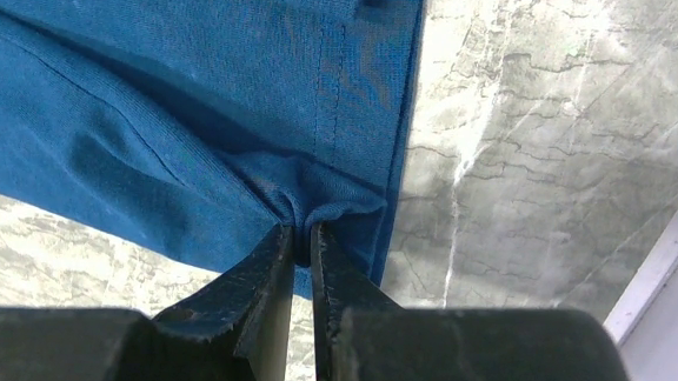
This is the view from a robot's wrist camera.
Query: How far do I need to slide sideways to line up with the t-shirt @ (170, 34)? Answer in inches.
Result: left: 1.7 in
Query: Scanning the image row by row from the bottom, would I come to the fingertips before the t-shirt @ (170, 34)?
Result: yes
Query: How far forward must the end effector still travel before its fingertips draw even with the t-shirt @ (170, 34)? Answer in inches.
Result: 1.8 in
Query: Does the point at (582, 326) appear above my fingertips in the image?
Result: no
